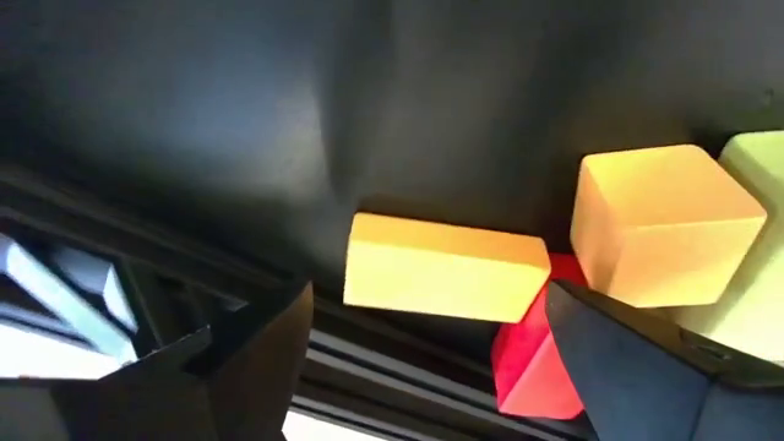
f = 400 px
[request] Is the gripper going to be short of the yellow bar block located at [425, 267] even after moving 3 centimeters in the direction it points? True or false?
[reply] False
